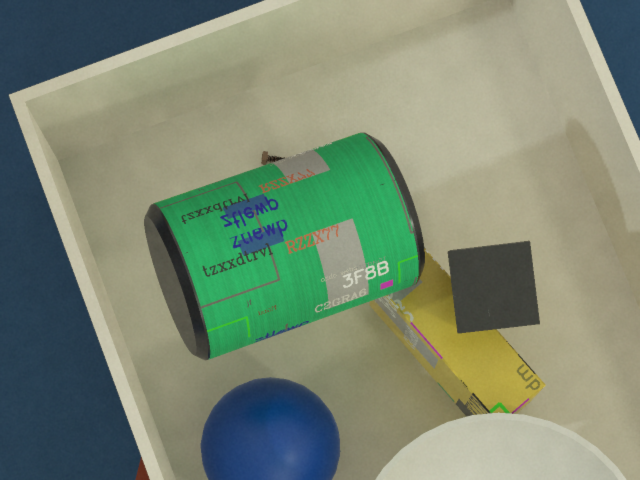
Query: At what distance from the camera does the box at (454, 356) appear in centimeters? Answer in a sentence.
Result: The box at (454, 356) sits about 92.5 centimeters away.
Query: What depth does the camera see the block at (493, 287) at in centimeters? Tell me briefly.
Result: 88.8 centimeters.
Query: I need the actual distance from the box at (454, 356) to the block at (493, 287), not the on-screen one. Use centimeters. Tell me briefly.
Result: Just about 5.1 centimeters.
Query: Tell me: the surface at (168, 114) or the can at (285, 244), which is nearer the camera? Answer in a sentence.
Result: The can at (285, 244) is the nearer one.
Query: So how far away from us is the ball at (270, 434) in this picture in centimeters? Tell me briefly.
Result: Approximately 91.8 centimeters.
